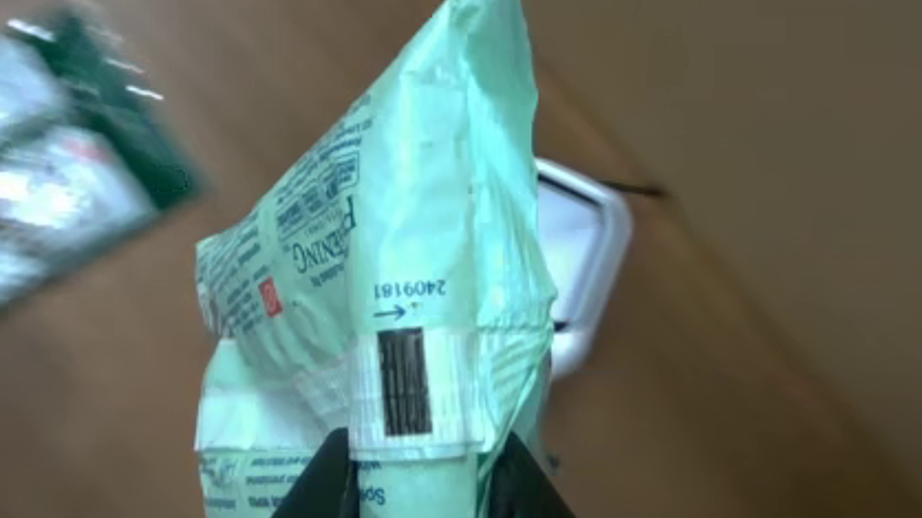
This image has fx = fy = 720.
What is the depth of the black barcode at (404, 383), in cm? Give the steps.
Physical span ≈ 1.1 cm
Edge pixels: (399, 329), (409, 432)
Apparent span = √((409 - 399)² + (432 - 329)²) = 103 px
Distance = focal length · physical span / apparent span = 720 · 1.1 / 103 = 7.7 cm
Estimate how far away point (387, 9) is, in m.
0.53
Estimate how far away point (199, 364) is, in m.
0.41
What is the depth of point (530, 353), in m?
0.09
